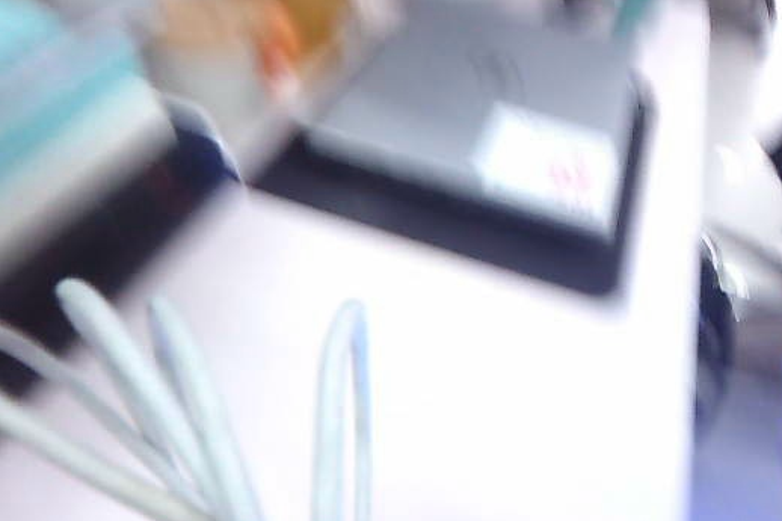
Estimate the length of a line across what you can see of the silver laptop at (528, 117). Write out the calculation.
Actual size ≈ 22.1 cm
Endpoints: (361, 69), (629, 147)
Size in the image = √((629 − 361)² + (147 − 69)²) = 279 px
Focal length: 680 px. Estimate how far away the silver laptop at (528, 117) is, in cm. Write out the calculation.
Depth = focal length × actual size ÷ size in the image = 680 × 22.1 ÷ 279 = 53.9 cm
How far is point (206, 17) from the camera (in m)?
0.449
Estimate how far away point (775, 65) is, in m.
2.353
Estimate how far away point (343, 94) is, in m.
0.517
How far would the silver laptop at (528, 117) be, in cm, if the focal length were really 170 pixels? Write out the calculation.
Depth = focal length × actual size ÷ size in the image = 170 × 22.1 ÷ 279 = 13.5 cm
